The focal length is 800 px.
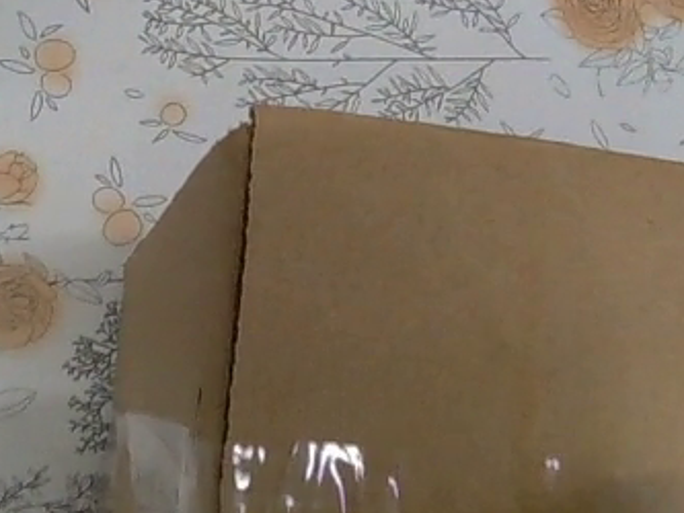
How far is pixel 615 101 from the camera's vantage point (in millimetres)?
327

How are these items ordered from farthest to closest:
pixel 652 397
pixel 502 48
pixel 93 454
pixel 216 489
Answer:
pixel 502 48 > pixel 93 454 > pixel 652 397 > pixel 216 489

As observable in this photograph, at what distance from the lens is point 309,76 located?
0.933 feet

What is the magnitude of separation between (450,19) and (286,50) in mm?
67

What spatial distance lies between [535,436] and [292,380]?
0.033 m

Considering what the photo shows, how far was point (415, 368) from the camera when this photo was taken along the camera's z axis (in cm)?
10.2

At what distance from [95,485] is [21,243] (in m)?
0.079

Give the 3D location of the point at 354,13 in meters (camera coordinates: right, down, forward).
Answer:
(0.004, -0.089, 0.295)

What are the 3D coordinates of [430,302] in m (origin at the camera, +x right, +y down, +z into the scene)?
(0.011, 0.006, 0.104)

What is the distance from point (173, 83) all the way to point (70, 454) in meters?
0.126

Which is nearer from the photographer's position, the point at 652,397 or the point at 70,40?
the point at 652,397

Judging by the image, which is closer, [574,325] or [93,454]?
[574,325]

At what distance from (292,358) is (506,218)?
0.035 m

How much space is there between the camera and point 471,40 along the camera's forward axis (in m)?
0.310

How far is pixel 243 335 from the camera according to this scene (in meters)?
0.095

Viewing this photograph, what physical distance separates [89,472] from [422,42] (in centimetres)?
19.2

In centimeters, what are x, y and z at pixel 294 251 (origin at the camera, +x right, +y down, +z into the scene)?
(-0.6, -0.1, 9.8)

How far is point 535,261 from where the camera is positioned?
0.109 meters

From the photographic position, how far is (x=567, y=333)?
4.31 inches

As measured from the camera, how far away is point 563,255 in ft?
0.364

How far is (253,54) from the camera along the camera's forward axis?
0.279m

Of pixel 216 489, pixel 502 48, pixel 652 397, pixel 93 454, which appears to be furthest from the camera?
pixel 502 48
